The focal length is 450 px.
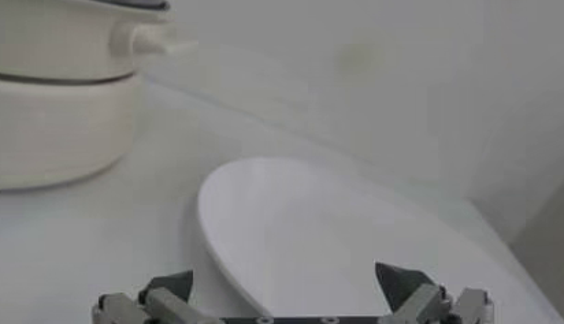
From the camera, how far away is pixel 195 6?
666mm

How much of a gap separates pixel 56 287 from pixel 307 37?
51.6 centimetres

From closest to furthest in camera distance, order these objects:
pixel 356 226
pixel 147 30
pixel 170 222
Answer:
pixel 147 30, pixel 170 222, pixel 356 226

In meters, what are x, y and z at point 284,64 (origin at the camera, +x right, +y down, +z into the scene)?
(0.002, -0.147, 0.687)

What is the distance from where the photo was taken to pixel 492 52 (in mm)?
674

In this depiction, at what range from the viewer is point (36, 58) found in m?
0.28

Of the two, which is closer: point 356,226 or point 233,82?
point 356,226

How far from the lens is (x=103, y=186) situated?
383 millimetres

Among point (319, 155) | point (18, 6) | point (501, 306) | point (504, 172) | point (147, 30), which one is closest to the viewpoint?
point (18, 6)

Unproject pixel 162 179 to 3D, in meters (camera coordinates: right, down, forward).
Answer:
(-0.116, 0.017, 0.431)

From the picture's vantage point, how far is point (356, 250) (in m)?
0.43

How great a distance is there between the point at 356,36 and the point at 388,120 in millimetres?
138

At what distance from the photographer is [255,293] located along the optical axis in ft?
0.94

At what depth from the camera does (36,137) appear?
30.5 cm

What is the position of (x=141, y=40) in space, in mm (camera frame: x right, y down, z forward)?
(-100, -87, 320)

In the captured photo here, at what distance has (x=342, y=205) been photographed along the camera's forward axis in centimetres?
49.8

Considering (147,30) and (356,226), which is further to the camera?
(356,226)

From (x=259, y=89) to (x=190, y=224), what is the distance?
0.36 m

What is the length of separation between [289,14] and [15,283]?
52.8cm

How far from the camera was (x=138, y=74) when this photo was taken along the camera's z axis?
1.309ft

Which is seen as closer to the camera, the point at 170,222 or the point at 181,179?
the point at 170,222

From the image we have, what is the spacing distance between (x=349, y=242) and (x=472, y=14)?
41.8 cm

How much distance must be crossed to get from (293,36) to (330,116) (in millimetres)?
135
